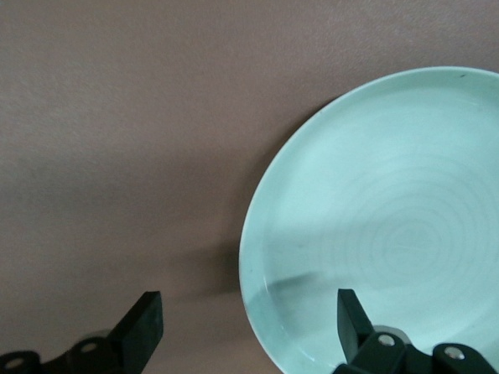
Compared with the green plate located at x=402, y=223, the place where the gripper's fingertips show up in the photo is lower.
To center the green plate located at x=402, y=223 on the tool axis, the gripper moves 3.1 inches to the right and 1.5 inches up.
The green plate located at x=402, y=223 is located 3.4 inches from the end effector's fingertips.
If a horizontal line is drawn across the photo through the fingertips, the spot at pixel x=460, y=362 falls below it.
